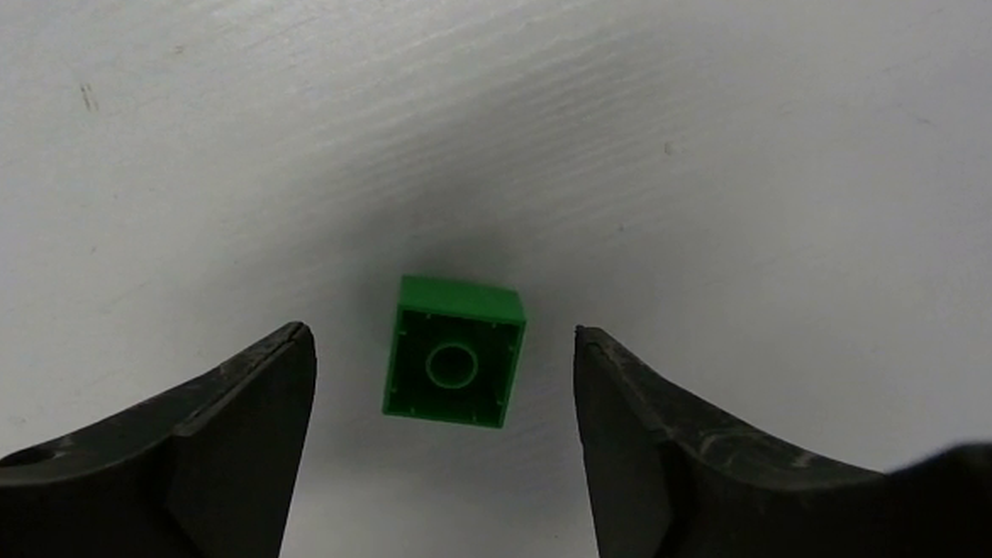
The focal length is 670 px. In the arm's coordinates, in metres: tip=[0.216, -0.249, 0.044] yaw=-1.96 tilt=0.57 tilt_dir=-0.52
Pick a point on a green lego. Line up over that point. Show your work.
Green lego: pixel (456, 343)
Where the gripper would land: (439, 313)
Offset right in the picture ≈ 0.005 m
Offset up in the picture ≈ -0.007 m
Picture right, in the arm's axes = (cos(yaw), sin(yaw)) = (cos(-1.96), sin(-1.96)) = (-0.379, -0.925)
Picture up, in the arm's axes = (-sin(yaw), cos(yaw)) = (0.925, -0.379)
Move = offset right × picture right + offset up × picture up = 0.005 × (-0.379, -0.925) + (-0.007) × (0.925, -0.379) = (-0.008, -0.002) m
Target = tip + move = (0.216, -0.249) + (-0.008, -0.002) = (0.208, -0.251) m
Distance to move = √((-0.008)² + (-0.002)²) = 0.008 m
Lined up before moving (within 0.02 m)? 0.008 < 0.02, so yes
